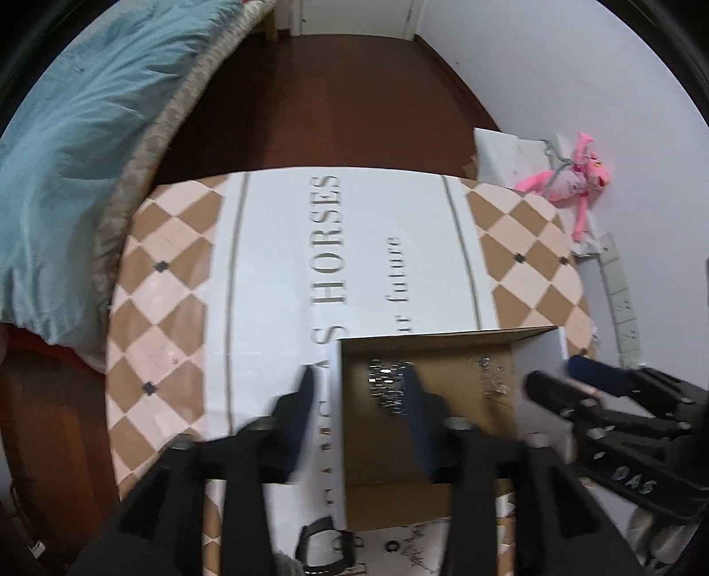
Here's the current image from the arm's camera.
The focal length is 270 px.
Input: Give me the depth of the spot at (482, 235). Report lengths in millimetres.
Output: ~272 mm
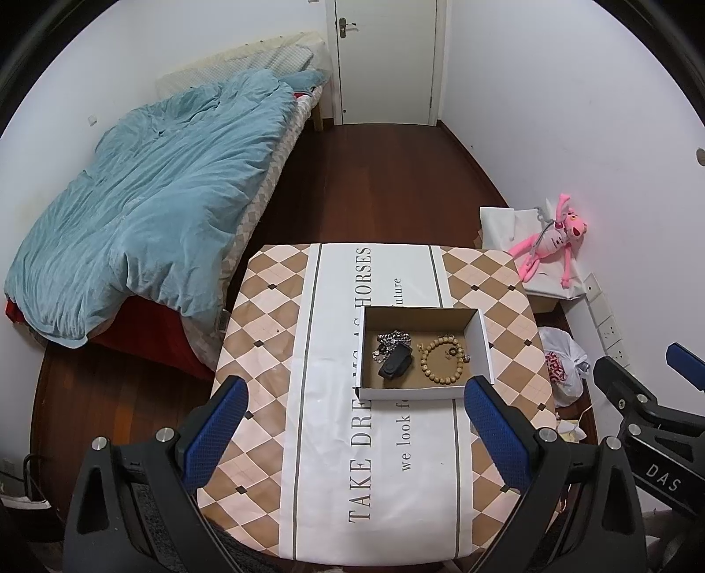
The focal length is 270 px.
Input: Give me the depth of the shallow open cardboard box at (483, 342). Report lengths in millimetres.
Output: ~348 mm
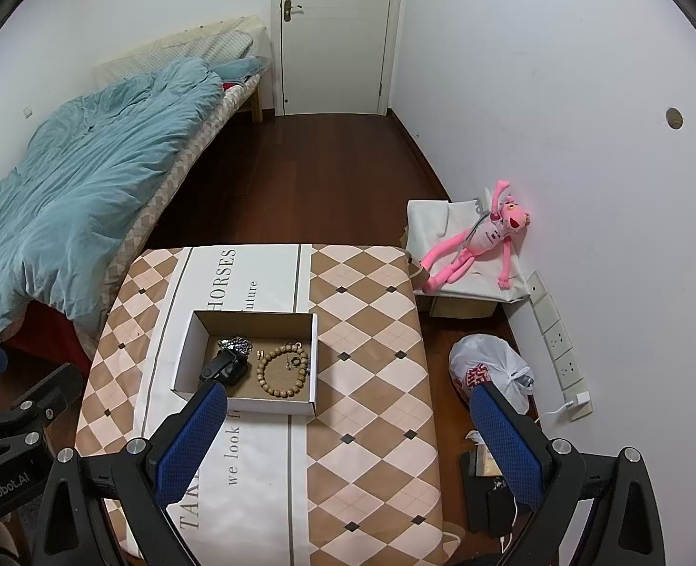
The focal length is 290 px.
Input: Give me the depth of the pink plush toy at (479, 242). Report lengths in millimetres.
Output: ~863 mm
